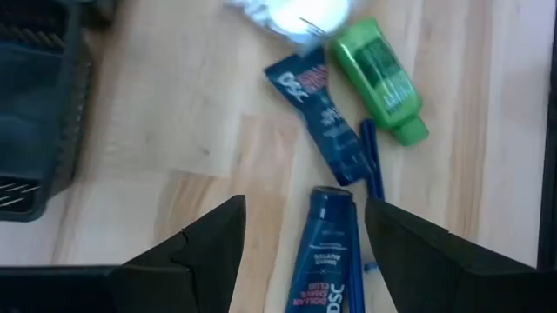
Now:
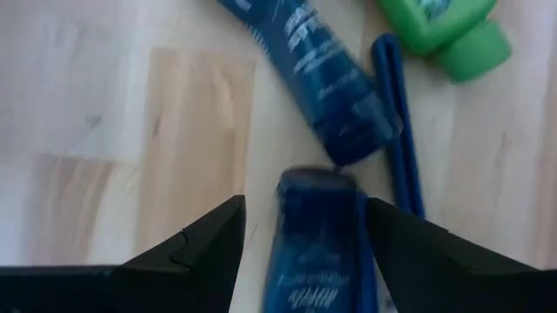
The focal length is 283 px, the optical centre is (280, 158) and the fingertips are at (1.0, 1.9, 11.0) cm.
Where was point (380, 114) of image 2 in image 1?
[365, 160]
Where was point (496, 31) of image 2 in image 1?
[421, 123]
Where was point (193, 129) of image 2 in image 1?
[261, 160]
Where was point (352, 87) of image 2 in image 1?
[353, 147]
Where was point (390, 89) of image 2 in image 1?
[369, 147]
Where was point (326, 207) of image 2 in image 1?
[339, 206]
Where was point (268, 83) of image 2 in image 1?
[304, 139]
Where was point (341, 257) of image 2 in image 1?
[344, 234]
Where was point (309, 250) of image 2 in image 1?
[326, 228]
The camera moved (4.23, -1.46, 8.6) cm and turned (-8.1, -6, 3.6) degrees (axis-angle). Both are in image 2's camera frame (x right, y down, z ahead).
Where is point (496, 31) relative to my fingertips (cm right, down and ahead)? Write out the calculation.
Same point in image 1: (421, 123)
Lens distortion: small
Corrected for the turn = (421, 123) rotated by (8.1, 6, -3.6) degrees = (461, 67)
Shift in y = 67 − 31 = 36 px
Pixels from centre = 67 − 158 = -91 px
Depth = (focal length × move down − pixels from centre × move ahead) / shift = (283 × (-1.46) − (-91) × 8.6) / 36 = (-413.18 − (-782.6)) / 36 = 369.42 / 36 = 10.3 cm
Right of the camera ≈ 8.0 cm
Down from the camera ≈ -4.7 cm
From the fingertips = (right, down, depth) − fingertips = (8.0, -4.7, 10.3) − (1.0, 1.9, 11.0) = (7.0, -6.6, -0.7) cm
If I closed now, would that point be between the fingertips? no
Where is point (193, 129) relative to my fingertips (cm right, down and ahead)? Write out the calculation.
Same point in image 1: (261, 160)
Lens distortion: small
Corrected for the turn = (261, 160) rotated by (8.1, 6, -3.6) degrees = (290, 120)
Shift in x = 290 − 193 = 97 px
Pixels from centre = 290 − 280 = 10 px
Depth = (focal length × move right − pixels from centre × move ahead) / shift = (283 × 4.23 − 10 × 8.6) / 97 = (1197.09 − 86) / 97 = 1111.09 / 97 = 11.5 cm
Right of the camera = (x − centre x) × depth / focal length = (193 − 280) × 11.5 / 283 = -3.5 cm
Down from the camera = (y − centre y) × depth / focal length = (129 − 158) × 11.5 / 283 = -1.2 cm
From the fingertips = (right, down, depth) − fingertips = (-3.5, -1.2, 11.5) − (1.0, 1.9, 11.0) = (-4.5, -3.1, 0.5) cm
If I closed now, would that point be between the fingertips? no
